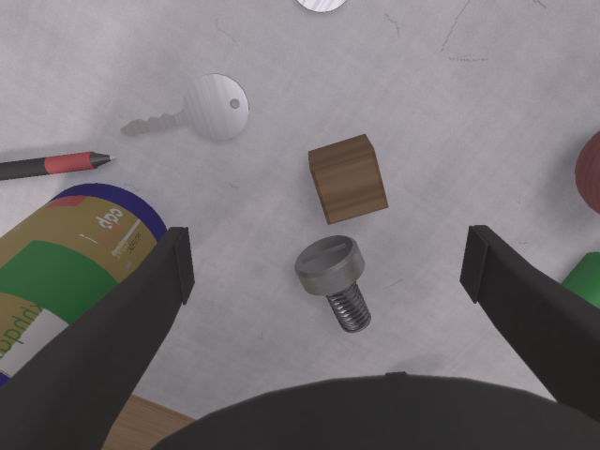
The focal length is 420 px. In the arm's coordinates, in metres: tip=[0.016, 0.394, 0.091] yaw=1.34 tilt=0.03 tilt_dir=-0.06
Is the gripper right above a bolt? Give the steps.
Bolt: at (334, 275)
Going straight down, the gripper lands at: (320, 197)
Error right in the image ≈ 0.004 m
Error up in the image ≈ -0.023 m
Image right, in the arm's axes = (cos(yaw), sin(yaw)) = (cos(1.34), sin(1.34)) = (0.229, 0.973)
Image up, in the arm's axes = (-sin(yaw), cos(yaw)) = (-0.973, 0.229)
Move = error right × image right + error up × image up = 0.004 × (0.229, 0.973) + (-0.023) × (-0.973, 0.229) = (0.023, -0.001) m
New position = tip + move = (0.016, 0.394) + (0.023, -0.001) = (0.039, 0.393) m
Distance to move = √(0.023² + (-0.001)²) = 0.023 m
Lined up (within 0.02 m)? 0.023 ≥ 0.02, so no
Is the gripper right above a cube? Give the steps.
Cube: at (348, 179)
Going straight down, the gripper lands at: (320, 197)
Error right in the image ≈ 0.009 m
Error up in the image ≈ 0.018 m
Image right, in the arm's axes = (cos(yaw), sin(yaw)) = (cos(1.34), sin(1.34)) = (0.229, 0.973)
Image up, in the arm's axes = (-sin(yaw), cos(yaw)) = (-0.973, 0.229)
Move = error right × image right + error up × image up = 0.009 × (0.229, 0.973) + 0.018 × (-0.973, 0.229) = (-0.015, 0.013) m
New position = tip + move = (0.016, 0.394) + (-0.015, 0.013) = (0.001, 0.407) m
Distance to move = √((-0.015)² + 0.013²) = 0.01985 m
Lined up (within 0.02 m)? 0.01985 < 0.02, so yes
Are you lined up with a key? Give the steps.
Key: at (203, 110)
Going straight down, the gripper lands at: (320, 197)
Error right in the image ≈ -0.048 m
Error up in the image ≈ 0.040 m
Image right, in the arm's axes = (cos(yaw), sin(yaw)) = (cos(1.34), sin(1.34)) = (0.229, 0.973)
Image up, in the arm's axes = (-sin(yaw), cos(yaw)) = (-0.973, 0.229)
Move = error right × image right + error up × image up = -0.048 × (0.229, 0.973) + 0.040 × (-0.973, 0.229) = (-0.050, -0.038) m
New position = tip + move = (0.016, 0.394) + (-0.050, -0.038) = (-0.034, 0.356) m
Distance to move = √((-0.050)² + (-0.038)²) = 0.063 m
Lined up (within 0.02 m)? 0.063 ≥ 0.02, so no
